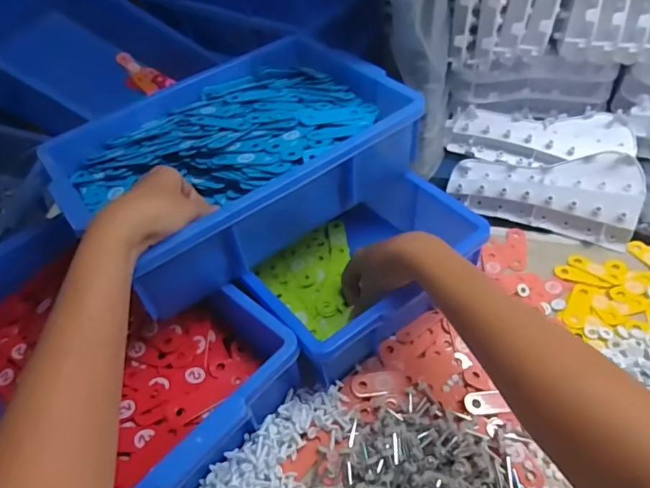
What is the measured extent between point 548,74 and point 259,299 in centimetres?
56.0

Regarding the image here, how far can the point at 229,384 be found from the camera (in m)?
0.50

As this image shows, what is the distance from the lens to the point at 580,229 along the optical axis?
0.64 m

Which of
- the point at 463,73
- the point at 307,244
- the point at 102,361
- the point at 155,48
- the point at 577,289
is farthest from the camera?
the point at 155,48

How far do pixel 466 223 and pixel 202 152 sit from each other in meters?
0.30

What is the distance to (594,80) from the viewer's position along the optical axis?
74.2 cm

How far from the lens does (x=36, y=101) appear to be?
708 mm

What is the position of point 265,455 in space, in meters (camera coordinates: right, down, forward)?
(-0.055, 0.196, 0.464)

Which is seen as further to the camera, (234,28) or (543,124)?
(234,28)

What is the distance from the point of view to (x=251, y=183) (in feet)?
1.69

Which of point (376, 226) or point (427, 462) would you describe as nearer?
point (427, 462)

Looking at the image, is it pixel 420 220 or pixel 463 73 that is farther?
pixel 463 73

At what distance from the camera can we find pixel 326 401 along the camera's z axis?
50.7cm

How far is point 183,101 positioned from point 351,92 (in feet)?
0.69

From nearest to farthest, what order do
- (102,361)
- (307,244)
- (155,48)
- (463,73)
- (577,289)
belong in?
(102,361) → (577,289) → (307,244) → (463,73) → (155,48)

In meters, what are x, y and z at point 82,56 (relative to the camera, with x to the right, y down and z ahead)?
(-0.408, -0.315, 0.841)

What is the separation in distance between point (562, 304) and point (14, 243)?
2.179 ft

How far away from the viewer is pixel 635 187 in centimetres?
61.9

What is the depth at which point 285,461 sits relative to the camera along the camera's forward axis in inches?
18.63

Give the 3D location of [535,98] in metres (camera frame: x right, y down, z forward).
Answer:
(0.324, -0.223, 0.772)

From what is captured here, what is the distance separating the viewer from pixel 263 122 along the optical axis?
57.2 centimetres

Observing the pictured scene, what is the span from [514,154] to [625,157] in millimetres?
133

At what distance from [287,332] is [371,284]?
9.6 centimetres
